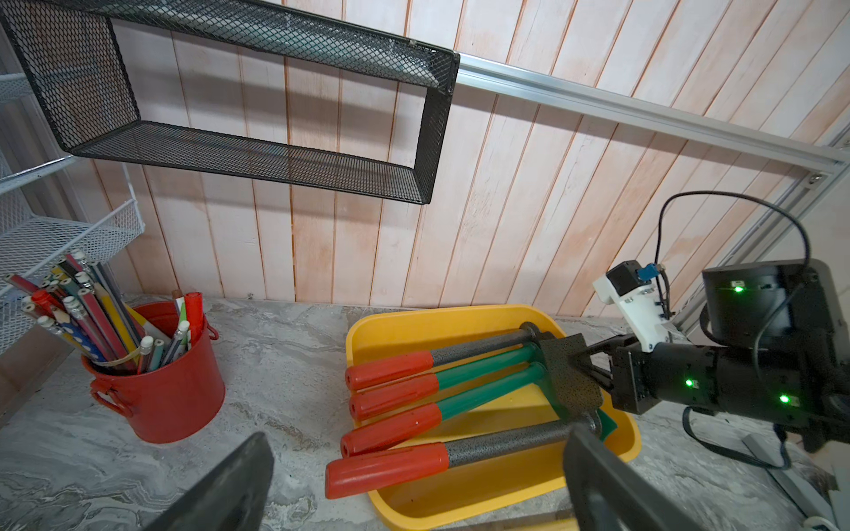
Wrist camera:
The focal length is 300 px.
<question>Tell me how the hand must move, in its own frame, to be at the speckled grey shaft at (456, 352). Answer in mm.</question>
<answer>It's 53 mm to the right, 187 mm down and 252 mm forward in the gripper's frame.</answer>
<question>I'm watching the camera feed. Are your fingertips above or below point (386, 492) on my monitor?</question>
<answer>In the frame, the fingertips are above point (386, 492).</answer>
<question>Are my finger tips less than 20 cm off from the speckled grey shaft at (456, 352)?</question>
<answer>Nope.</answer>
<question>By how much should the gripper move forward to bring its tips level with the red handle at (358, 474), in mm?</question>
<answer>88 mm in the pointing direction.</answer>
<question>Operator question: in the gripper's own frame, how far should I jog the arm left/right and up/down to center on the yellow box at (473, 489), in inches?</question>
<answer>To center the yellow box at (473, 489) on the tool axis, the gripper moves 2.6 in to the right and 10.9 in down.</answer>
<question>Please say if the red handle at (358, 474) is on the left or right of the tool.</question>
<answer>Easy: left.</answer>
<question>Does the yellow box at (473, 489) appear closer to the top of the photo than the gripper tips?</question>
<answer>Nope.</answer>
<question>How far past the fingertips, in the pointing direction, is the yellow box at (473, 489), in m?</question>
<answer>0.137 m in the pointing direction.</answer>
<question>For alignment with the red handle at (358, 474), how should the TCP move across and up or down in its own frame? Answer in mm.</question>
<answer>Aligning the claw with the red handle at (358, 474) in the gripper's own frame takes 49 mm to the left and 165 mm down.</answer>
